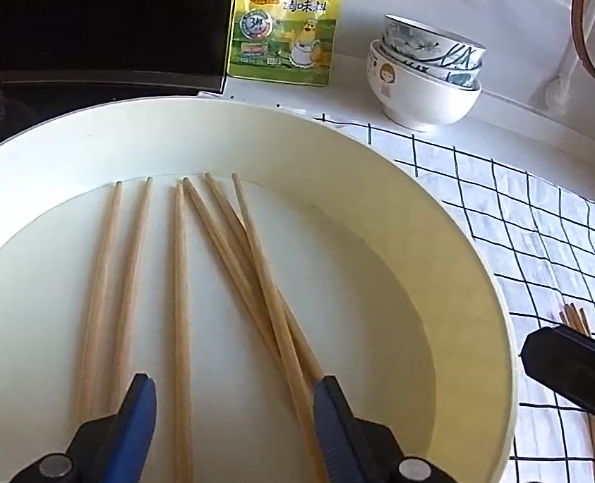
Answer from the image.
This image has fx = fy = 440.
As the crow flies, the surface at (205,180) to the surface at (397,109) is 0.266 meters.
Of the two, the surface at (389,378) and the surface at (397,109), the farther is the surface at (397,109).
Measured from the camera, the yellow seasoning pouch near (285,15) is 0.462 meters away.
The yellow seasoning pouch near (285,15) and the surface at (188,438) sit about 0.462 meters from each other.
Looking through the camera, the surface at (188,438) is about 0.165 meters away.
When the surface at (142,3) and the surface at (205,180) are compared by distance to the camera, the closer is the surface at (205,180).
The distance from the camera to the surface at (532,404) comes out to 0.248 meters.
